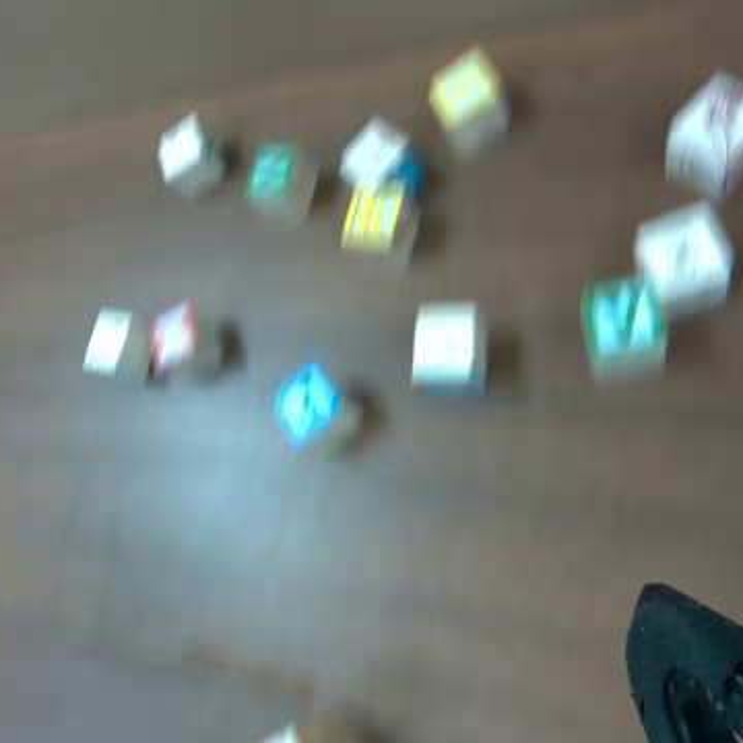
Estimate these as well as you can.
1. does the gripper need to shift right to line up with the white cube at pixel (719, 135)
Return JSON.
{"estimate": true}
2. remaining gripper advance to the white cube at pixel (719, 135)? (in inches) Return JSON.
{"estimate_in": 9.4}
